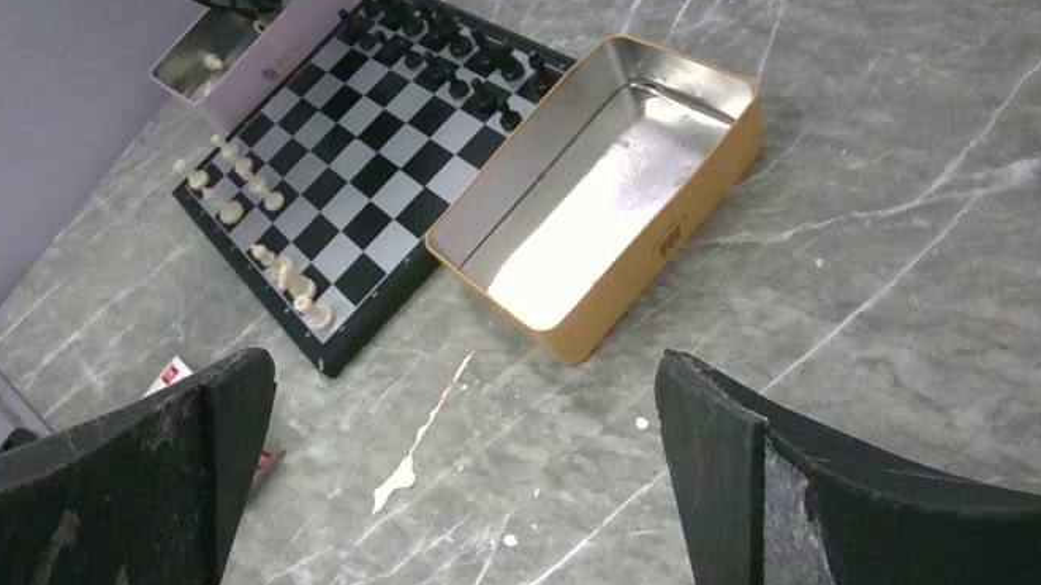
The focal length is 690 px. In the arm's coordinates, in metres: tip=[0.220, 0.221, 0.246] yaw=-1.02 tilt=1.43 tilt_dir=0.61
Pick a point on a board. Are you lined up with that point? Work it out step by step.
Board: at (366, 143)
Where the gripper would land if it went straight down: (660, 555)
Offset right in the picture ~ -0.185 m
Offset up in the picture ~ 0.314 m
Picture right, in the arm's axes = (cos(yaw), sin(yaw)) = (cos(-1.02), sin(-1.02)) = (0.523, -0.852)
Picture up, in the arm's axes = (-sin(yaw), cos(yaw)) = (0.852, 0.523)
Move = offset right * picture right + offset up * picture up = -0.185 * (0.523, -0.852) + 0.314 * (0.852, 0.523) = (0.171, 0.322) m
Goal = tip + move = (0.220, 0.221) + (0.171, 0.322) = (0.391, 0.543) m
Distance to move = sqrt(0.171**2 + 0.322**2) = 0.365 m
Lined up (within 0.02 m)? 0.365 >= 0.02, so no
